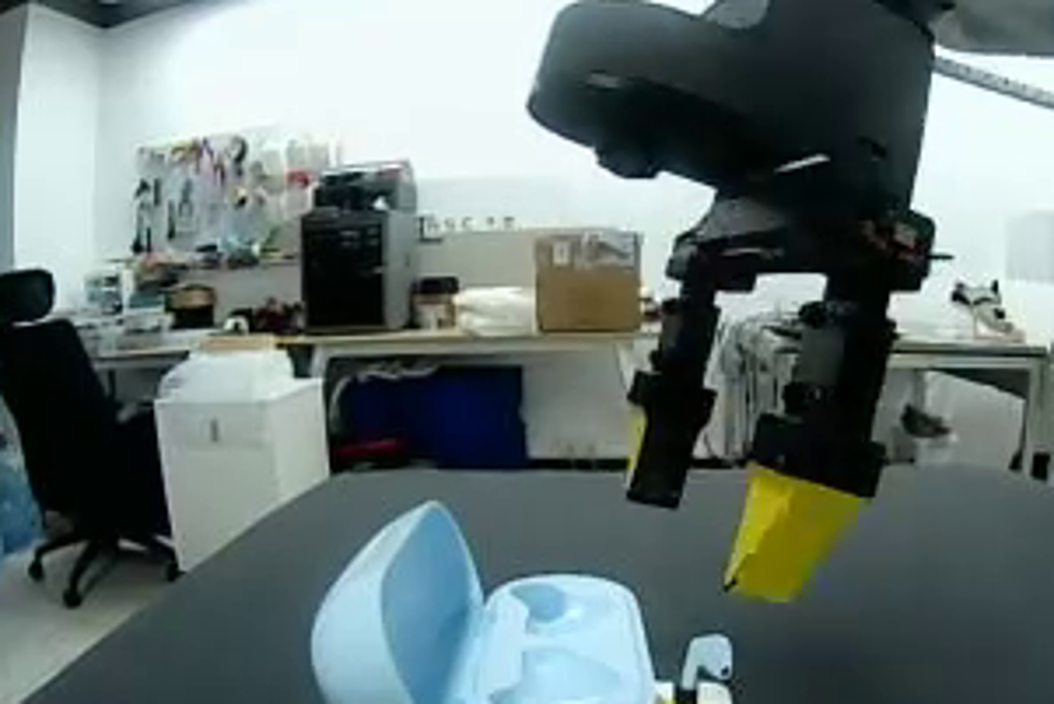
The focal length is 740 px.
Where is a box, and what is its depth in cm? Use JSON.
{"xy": [586, 264], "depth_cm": 241.5}
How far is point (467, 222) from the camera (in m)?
3.015
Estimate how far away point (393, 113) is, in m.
2.980
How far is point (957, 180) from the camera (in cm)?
272.8
